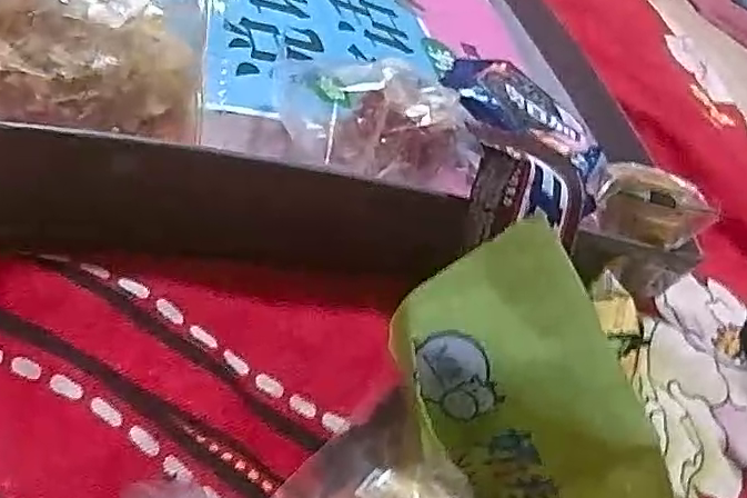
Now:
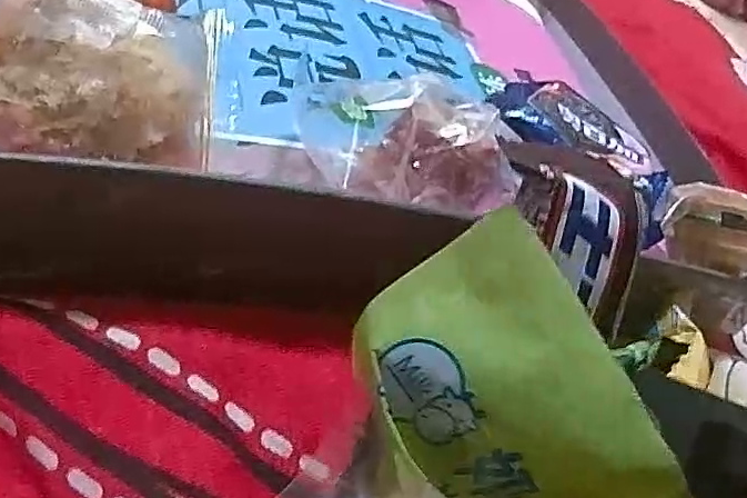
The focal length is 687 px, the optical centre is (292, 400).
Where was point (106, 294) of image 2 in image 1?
[112, 248]
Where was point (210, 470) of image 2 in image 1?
[215, 409]
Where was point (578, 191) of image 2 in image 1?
[538, 169]
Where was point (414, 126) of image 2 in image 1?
[385, 107]
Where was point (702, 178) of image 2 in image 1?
[634, 158]
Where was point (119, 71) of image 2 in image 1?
[130, 49]
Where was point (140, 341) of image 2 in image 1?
[148, 292]
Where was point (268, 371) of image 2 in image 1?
[259, 322]
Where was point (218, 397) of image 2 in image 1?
[216, 344]
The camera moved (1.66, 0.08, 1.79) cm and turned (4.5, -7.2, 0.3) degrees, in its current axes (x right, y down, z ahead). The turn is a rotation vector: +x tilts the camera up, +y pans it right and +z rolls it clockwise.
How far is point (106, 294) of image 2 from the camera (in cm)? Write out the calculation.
Same point in image 1: (112, 248)
Lens distortion: too large to triangulate
Depth ≈ 13.3 cm
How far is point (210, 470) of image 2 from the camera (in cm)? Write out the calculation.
Same point in image 1: (215, 409)
Lens distortion: small
Corrected for the turn = (215, 409) rotated by (-4.5, 7.2, -0.3) degrees = (302, 463)
Shift in x = 302 − 210 = 92 px
Pixels from centre = 302 − 292 = 10 px
Depth = (focal length × move right − pixels from centre × move ahead) ÷ shift = (687 × 1.66 − 10 × 1.79) ÷ 92 = (1140.42 − 17.9) ÷ 92 = 1122.52 ÷ 92 = 12.2 cm
